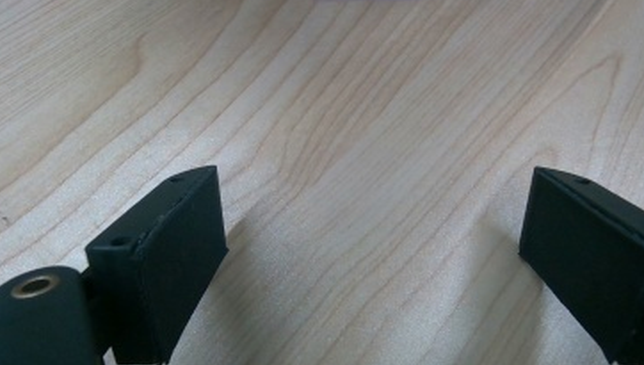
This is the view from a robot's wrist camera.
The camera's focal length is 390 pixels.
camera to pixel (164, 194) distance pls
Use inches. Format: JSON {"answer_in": 3.1}
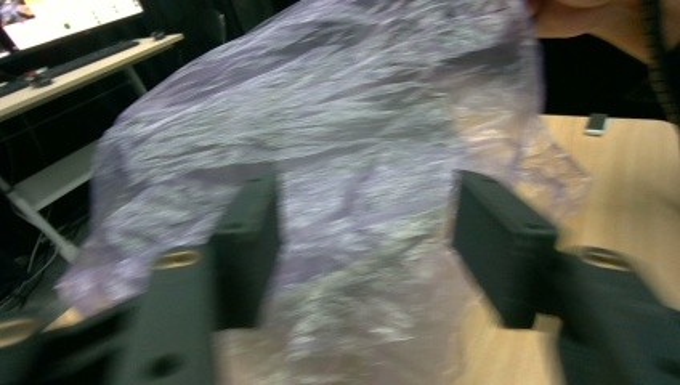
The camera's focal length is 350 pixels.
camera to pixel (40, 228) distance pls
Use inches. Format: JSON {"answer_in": 62.1}
